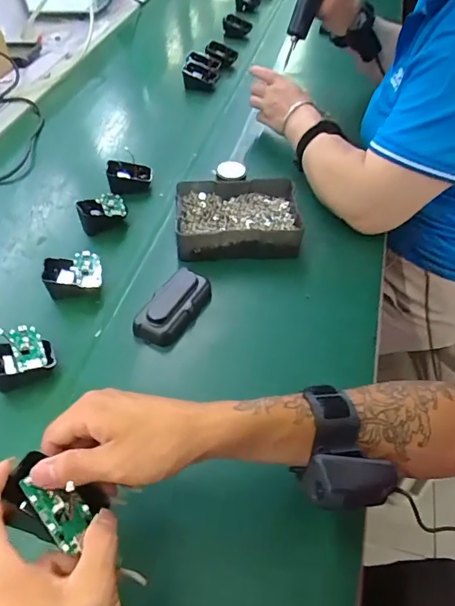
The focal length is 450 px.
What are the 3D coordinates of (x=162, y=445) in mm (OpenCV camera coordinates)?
(-43, 93, 289)

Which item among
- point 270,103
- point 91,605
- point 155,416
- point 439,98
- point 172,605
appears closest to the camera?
point 91,605

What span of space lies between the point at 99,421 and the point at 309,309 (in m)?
0.342

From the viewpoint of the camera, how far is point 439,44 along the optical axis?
535mm

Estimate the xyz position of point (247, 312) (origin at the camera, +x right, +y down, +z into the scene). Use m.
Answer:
(0.023, 0.012, 0.574)

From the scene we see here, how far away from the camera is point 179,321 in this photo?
0.508 meters

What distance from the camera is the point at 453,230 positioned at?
2.218 ft

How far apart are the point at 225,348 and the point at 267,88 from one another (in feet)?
1.448

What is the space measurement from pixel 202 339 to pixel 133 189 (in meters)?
0.276

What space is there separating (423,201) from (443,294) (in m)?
0.199

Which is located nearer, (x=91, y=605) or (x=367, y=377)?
(x=91, y=605)

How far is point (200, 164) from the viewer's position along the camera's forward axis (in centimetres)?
91.1

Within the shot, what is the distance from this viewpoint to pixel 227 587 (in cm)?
38.3

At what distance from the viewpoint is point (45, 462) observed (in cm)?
29.0

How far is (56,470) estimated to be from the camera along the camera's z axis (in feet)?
0.937

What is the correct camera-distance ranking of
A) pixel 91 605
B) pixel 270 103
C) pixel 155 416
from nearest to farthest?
pixel 91 605
pixel 155 416
pixel 270 103

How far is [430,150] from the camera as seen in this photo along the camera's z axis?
54.6cm

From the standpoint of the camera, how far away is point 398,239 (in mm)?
705

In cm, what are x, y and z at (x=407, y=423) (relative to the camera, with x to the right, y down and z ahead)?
(13.6, 9.2, 35.4)

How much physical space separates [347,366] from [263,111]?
1.472 feet

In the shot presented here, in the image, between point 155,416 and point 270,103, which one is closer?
point 155,416

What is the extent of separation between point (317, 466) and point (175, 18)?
1651 millimetres
